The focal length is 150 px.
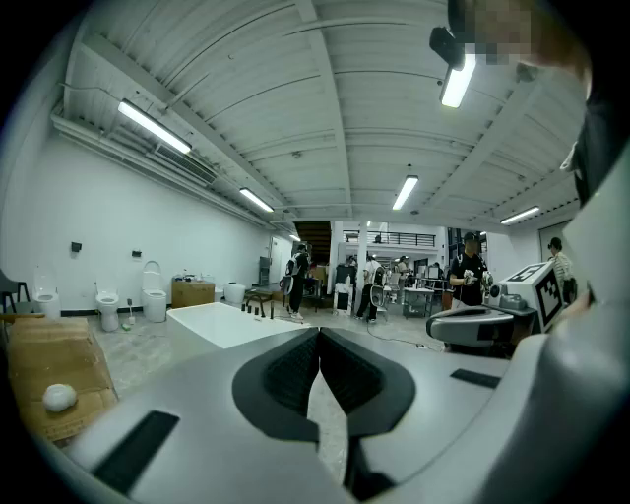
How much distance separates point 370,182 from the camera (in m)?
2.635

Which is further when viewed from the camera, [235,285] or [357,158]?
[235,285]

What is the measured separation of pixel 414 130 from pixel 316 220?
338.9 centimetres

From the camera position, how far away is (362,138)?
5.323ft

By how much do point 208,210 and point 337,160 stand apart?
3.231 meters

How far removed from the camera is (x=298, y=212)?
14.700 ft

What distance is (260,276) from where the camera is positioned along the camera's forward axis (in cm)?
507.6

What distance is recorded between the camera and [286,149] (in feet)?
6.465

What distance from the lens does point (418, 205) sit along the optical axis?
316.1 centimetres

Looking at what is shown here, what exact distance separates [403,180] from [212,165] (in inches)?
140.34

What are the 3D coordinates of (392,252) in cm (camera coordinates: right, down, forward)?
(309.5, 3.3, 580.2)

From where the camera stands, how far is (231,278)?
3.993 meters

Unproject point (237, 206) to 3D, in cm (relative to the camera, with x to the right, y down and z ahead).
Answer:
(-214.4, -122.2, 361.4)

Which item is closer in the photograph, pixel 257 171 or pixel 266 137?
pixel 266 137

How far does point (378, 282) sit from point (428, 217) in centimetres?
255.7

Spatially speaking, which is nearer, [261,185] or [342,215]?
[261,185]

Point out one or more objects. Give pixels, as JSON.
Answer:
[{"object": "bathtub", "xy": [231, 323]}]

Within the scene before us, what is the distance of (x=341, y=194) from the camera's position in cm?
328.4
